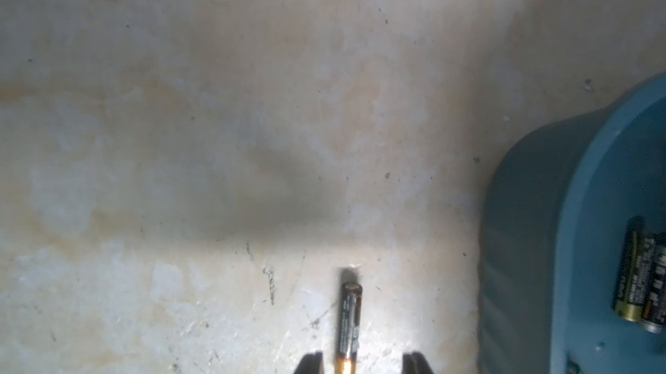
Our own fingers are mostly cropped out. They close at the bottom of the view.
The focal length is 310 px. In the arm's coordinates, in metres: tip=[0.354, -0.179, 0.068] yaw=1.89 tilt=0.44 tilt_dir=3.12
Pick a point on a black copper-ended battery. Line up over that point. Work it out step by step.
Black copper-ended battery: pixel (352, 290)
Where the gripper would land: (356, 306)
Gap right in the picture ≈ -0.002 m
Gap up in the picture ≈ 0.007 m
Picture right, in the arm's axes = (cos(yaw), sin(yaw)) = (cos(1.89), sin(1.89)) = (-0.314, 0.949)
Picture up, in the arm's axes = (-sin(yaw), cos(yaw)) = (-0.949, -0.314)
Move = gap right × picture right + gap up × picture up = -0.002 × (-0.314, 0.949) + 0.007 × (-0.949, -0.314) = (-0.006, -0.004) m
New position = tip + move = (0.354, -0.179) + (-0.006, -0.004) = (0.348, -0.183) m
Length of the move = √((-0.006)² + (-0.004)²) = 0.007 m
Lined up to begin with (within 0.02 m)? 0.007 < 0.02, so yes
